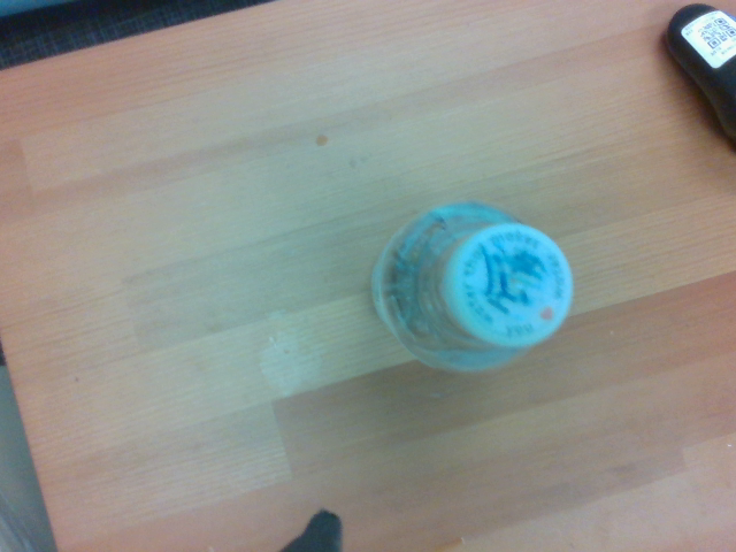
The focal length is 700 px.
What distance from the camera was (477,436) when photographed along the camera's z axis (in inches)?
15.28

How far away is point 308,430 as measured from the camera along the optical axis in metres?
0.384

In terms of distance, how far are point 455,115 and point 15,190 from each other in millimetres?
247

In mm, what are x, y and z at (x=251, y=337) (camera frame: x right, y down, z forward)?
(-65, 38, 386)

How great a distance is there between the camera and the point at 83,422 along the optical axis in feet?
1.241

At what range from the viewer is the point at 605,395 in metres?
0.392

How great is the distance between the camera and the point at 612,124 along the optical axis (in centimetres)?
40.2

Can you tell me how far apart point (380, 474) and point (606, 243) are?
182 millimetres

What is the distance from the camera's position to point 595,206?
399 millimetres

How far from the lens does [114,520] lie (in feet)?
1.232

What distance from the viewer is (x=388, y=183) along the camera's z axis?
0.394 meters

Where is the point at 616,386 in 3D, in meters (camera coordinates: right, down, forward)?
(0.138, 0.066, 0.393)

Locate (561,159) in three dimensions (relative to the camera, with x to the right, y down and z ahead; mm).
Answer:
(110, -63, 399)

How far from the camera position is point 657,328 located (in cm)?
39.6

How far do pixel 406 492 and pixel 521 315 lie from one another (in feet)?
0.739

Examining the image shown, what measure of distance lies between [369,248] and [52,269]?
0.173 metres

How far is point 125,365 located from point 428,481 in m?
0.177

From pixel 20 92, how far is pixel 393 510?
1.009 ft
